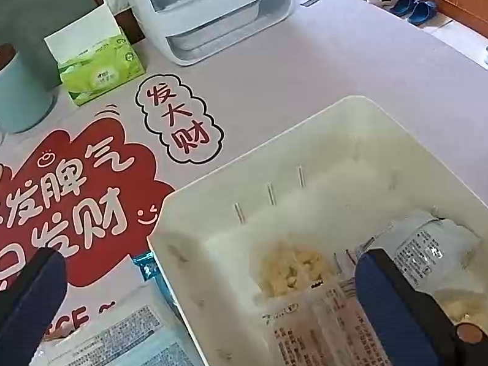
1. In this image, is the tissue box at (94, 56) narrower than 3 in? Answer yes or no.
no
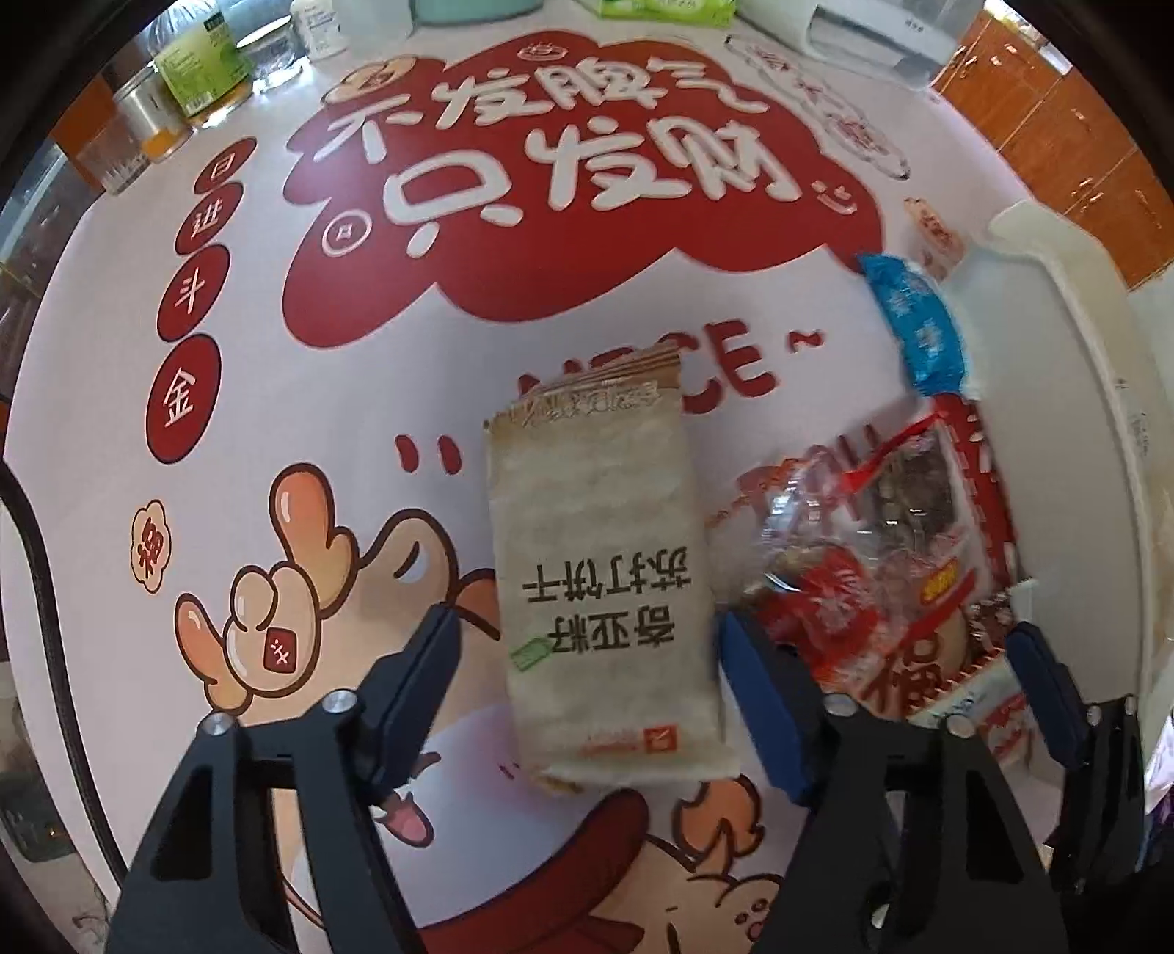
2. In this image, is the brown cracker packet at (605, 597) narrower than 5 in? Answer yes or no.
yes
